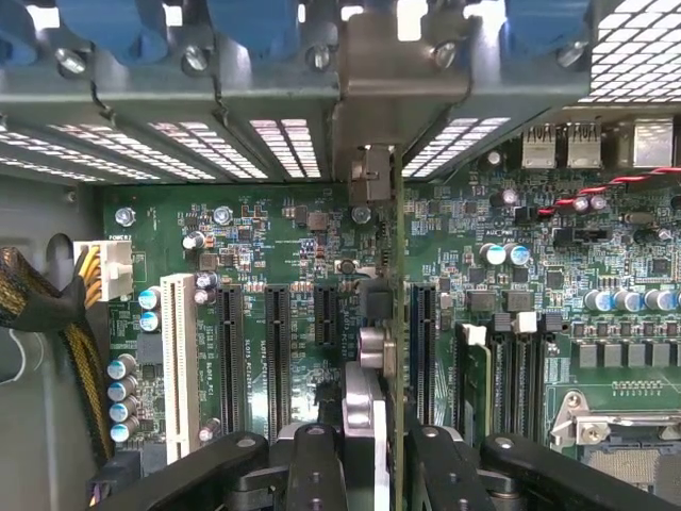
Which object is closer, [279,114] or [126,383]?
[279,114]

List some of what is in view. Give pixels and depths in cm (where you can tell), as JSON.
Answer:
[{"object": "motherboard", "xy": [277, 240], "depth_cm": 18.0}, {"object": "gpu", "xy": [396, 318]}]

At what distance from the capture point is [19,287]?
11.4 cm

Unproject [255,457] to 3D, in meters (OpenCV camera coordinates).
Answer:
(-0.019, 0.044, 0.094)

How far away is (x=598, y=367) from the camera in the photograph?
0.181m

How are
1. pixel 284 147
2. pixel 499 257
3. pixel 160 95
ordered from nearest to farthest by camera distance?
pixel 160 95 < pixel 284 147 < pixel 499 257

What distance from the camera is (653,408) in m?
0.184

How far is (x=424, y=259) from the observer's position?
18.0cm

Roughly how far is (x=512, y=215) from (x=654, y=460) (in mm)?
126

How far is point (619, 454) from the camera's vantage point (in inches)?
7.18

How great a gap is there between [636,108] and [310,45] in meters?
0.131

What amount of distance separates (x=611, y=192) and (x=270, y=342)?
16.0 cm

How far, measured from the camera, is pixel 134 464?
0.179 m

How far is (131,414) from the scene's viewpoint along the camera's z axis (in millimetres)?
181

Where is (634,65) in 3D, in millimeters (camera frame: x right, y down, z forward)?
(78, -52, 110)

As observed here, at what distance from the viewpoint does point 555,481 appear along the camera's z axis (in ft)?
0.271

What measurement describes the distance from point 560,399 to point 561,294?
47mm

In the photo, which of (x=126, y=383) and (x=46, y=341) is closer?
(x=46, y=341)
